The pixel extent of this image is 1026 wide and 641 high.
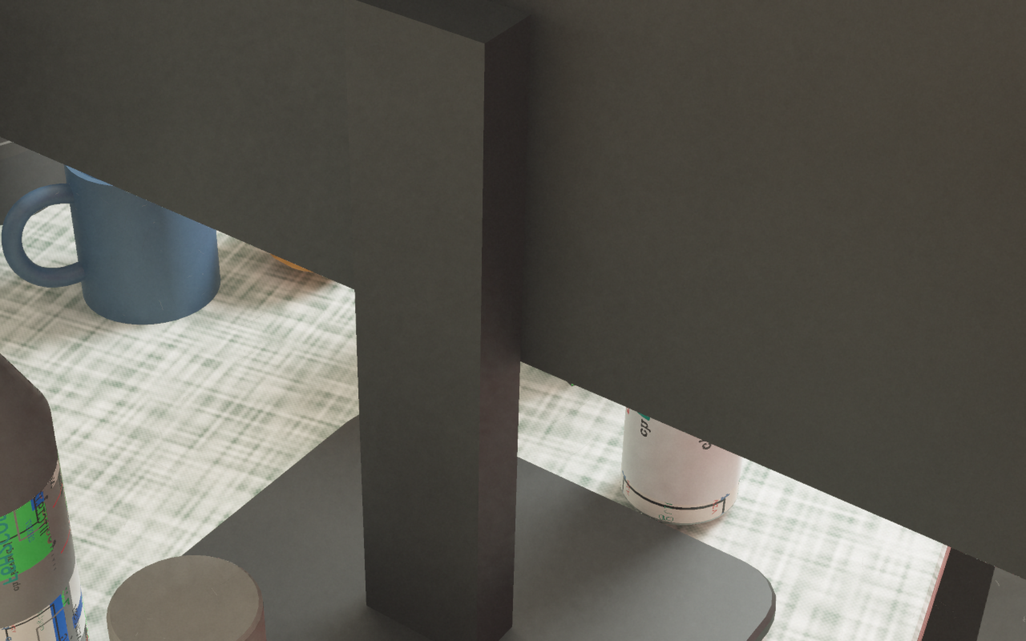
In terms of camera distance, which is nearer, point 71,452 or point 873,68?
point 873,68

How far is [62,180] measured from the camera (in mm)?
986

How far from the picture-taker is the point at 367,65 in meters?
0.57

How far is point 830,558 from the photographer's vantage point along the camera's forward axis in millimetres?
761

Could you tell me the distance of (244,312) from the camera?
2.950ft

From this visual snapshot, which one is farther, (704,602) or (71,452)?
(71,452)

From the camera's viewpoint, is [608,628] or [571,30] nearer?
[571,30]

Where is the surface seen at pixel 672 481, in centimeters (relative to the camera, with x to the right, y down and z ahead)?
(6.9, 6.9, 75.6)

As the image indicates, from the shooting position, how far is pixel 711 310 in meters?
0.57

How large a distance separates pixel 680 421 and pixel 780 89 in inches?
5.38

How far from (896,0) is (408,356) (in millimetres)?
228

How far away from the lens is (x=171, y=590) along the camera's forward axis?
627 millimetres

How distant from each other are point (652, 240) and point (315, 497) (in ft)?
0.86

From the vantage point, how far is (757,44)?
1.675 feet

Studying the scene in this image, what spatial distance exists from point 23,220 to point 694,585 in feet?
1.22

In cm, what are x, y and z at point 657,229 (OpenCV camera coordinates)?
(4.6, -2.9, 56.7)

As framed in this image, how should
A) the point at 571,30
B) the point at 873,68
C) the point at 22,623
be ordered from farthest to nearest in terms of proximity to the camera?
the point at 22,623, the point at 571,30, the point at 873,68

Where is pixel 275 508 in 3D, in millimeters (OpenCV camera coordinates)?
(-103, 81, 764)

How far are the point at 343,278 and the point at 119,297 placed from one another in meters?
0.25

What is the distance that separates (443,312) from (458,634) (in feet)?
0.50

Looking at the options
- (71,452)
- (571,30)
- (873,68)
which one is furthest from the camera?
(71,452)

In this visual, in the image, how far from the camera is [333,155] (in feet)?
2.10

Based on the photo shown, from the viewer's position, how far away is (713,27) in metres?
0.52
